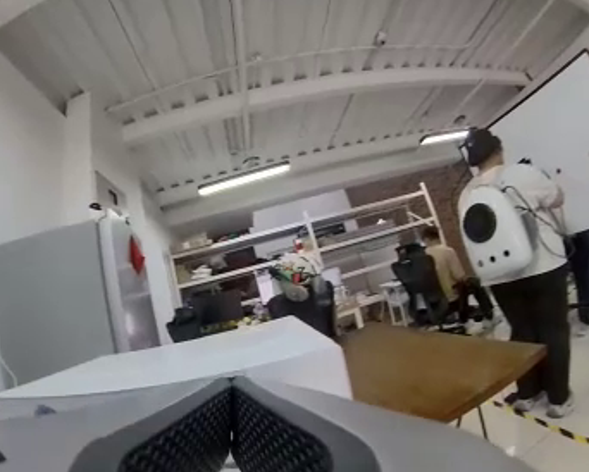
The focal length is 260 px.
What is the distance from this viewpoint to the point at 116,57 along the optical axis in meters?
1.39

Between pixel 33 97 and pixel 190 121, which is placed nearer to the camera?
pixel 33 97

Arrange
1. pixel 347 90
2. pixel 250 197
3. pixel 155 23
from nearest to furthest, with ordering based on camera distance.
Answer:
1. pixel 155 23
2. pixel 347 90
3. pixel 250 197

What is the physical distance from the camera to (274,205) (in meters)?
4.36

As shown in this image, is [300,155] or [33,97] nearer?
[33,97]

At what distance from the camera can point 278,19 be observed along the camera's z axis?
5.517 feet

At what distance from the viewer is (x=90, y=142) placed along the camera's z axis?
54.96 inches

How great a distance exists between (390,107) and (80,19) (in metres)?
3.58

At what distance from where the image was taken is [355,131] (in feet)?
12.50

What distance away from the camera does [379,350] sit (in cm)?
105.2

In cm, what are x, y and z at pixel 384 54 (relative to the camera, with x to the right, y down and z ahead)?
(99.8, -183.8, 239.0)

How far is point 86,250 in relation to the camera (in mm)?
742

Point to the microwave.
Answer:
[181, 376]

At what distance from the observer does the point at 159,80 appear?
177.5 centimetres

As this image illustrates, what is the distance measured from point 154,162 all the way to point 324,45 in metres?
2.27

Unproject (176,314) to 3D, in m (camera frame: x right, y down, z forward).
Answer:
(-1.189, 0.818, 2.405)

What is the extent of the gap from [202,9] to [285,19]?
2.130 ft

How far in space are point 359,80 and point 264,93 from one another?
1.01m
